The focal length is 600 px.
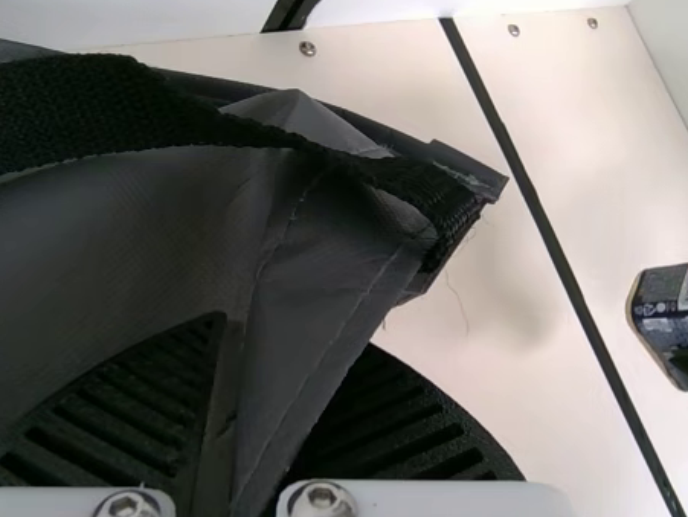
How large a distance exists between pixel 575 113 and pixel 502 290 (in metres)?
0.246

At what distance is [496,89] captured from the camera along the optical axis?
0.592m

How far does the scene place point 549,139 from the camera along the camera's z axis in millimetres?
607

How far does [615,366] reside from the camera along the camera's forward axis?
548 mm

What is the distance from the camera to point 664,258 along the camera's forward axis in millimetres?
634

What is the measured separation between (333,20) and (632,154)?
367 millimetres

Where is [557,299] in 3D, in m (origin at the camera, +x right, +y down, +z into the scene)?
(0.188, 0.037, 0.539)

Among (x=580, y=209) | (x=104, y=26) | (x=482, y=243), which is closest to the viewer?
(x=104, y=26)

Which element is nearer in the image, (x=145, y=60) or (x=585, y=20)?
(x=145, y=60)

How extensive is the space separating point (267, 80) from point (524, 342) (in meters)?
0.298

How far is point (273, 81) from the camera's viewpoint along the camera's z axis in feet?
1.534

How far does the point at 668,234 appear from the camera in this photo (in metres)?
0.652

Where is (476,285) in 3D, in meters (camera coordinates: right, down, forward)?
(0.108, 0.023, 0.499)

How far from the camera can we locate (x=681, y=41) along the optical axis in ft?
2.384

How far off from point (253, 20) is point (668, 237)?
481 mm

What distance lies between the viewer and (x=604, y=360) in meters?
0.544

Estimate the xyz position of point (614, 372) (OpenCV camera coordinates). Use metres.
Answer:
(0.241, 0.103, 0.546)

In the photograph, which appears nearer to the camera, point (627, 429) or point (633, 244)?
point (627, 429)

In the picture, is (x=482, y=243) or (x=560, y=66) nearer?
(x=482, y=243)

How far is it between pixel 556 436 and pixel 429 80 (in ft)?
1.070

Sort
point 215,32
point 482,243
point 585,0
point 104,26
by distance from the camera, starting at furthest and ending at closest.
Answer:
point 585,0 → point 482,243 → point 215,32 → point 104,26

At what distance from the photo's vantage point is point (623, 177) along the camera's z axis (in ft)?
2.119

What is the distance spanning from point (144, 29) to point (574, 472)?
0.471 metres
